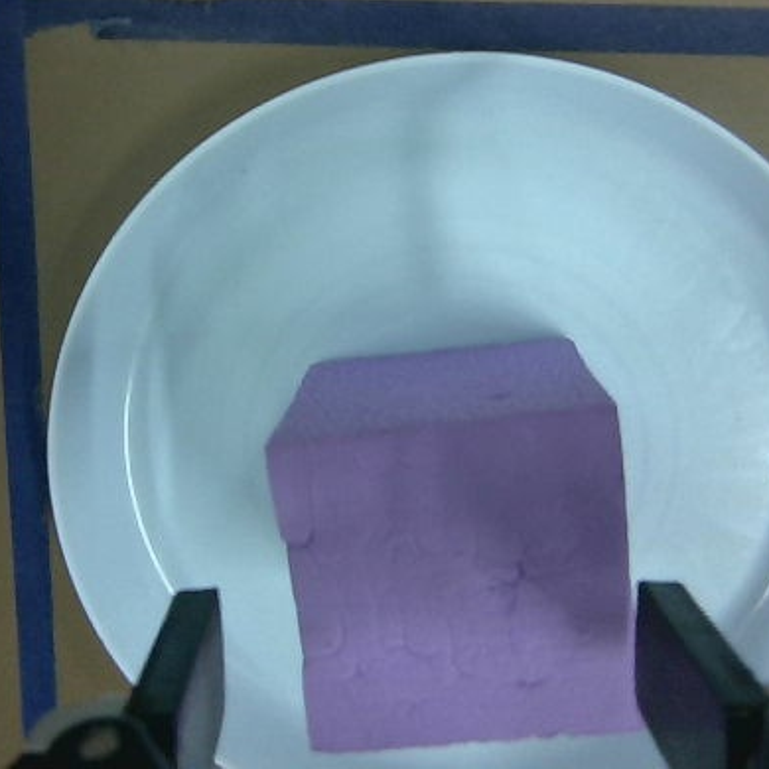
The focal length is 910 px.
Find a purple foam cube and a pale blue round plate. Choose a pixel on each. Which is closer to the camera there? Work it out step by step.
Purple foam cube: pixel (452, 553), depth ≈ 15.7 cm
Pale blue round plate: pixel (217, 318), depth ≈ 21.1 cm
Comparison: 15.7 < 21.1
Closer: purple foam cube
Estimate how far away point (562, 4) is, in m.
0.197
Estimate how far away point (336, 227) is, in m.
0.206
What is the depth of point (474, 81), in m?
0.189
